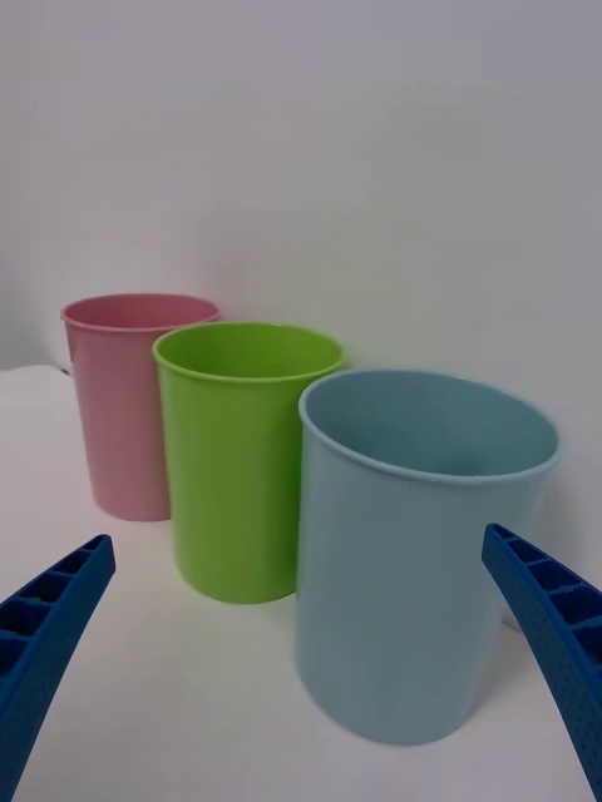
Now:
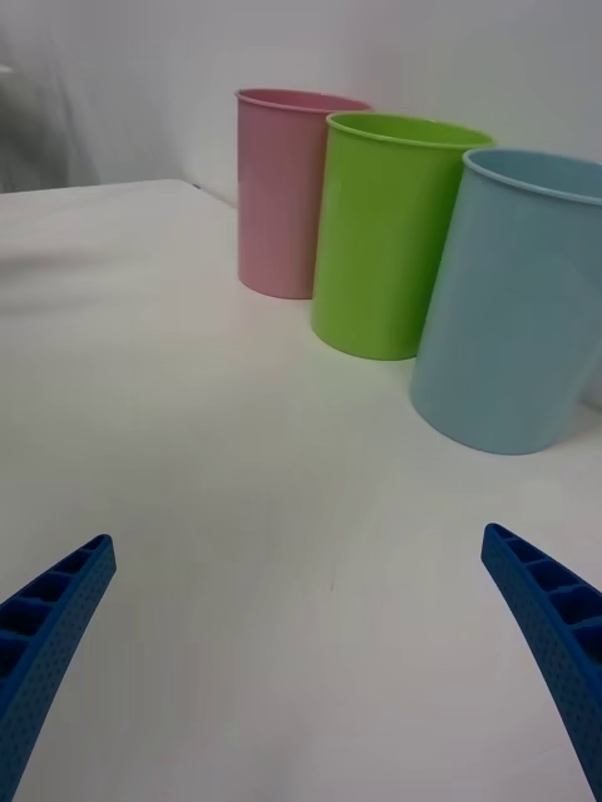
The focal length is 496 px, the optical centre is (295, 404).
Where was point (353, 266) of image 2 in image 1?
[206, 506]
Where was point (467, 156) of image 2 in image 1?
[304, 400]
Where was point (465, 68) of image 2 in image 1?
[307, 276]
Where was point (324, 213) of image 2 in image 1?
[168, 444]
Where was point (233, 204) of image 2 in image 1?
hidden
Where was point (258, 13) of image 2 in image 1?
[105, 218]
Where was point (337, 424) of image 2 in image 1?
[199, 735]
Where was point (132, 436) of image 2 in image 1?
out of view
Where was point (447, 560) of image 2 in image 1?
out of view
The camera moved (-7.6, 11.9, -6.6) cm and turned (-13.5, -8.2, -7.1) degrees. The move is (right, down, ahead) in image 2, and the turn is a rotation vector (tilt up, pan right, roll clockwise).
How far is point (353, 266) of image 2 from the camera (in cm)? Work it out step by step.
In image 1: (206, 506)
Lens distortion: small
Without the rotation = (206, 506) rotated by (13.5, 8.2, 7.1) degrees = (275, 380)
Parallax in y = 380 - 266 = 114 px
Pixels from centre = 380 - 404 = -24 px
Depth = (focal length * move down - pixels from centre * move ahead) / parallax = (496 * 11.9 - (-24) * (-6.6)) / 114 = (5902.4 - 158.4) / 114 = 5744 / 114 = 50.4 cm
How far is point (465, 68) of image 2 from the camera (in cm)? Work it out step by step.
In image 1: (307, 276)
Lens distortion: too large to triangulate
Depth: about 50.7 cm
